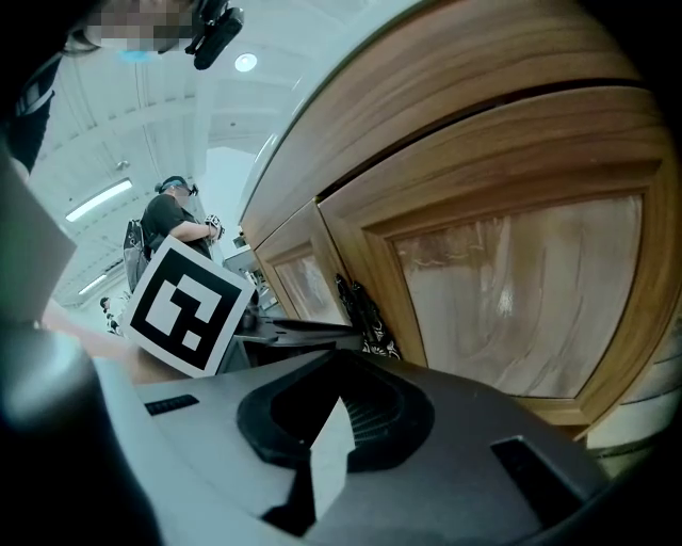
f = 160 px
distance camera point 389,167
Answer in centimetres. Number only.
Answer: 8.4
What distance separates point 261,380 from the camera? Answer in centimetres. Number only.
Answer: 6.4
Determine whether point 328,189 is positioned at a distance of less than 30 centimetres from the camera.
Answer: Yes
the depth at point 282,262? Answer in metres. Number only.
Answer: 0.272
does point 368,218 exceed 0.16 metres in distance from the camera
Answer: No
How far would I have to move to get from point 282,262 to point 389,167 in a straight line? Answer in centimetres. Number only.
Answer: 23.3
